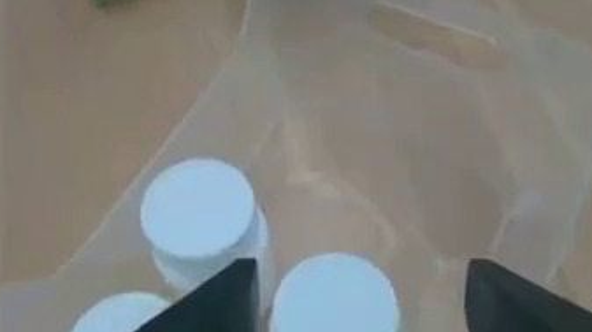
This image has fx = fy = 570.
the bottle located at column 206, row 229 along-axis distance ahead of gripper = 0.066 m
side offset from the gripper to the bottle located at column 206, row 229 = Left: 0.042 m
